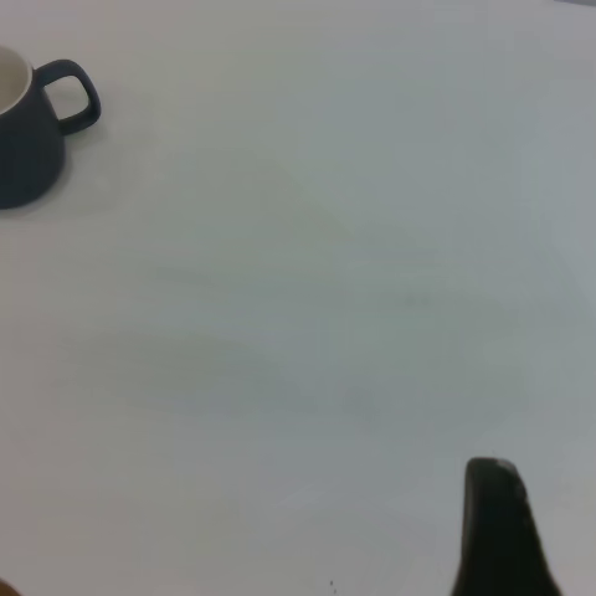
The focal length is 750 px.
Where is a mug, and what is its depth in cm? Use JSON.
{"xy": [14, 124], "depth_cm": 48.8}
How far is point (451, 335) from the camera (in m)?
0.523
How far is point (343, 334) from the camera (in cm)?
51.5
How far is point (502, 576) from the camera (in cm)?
9.0
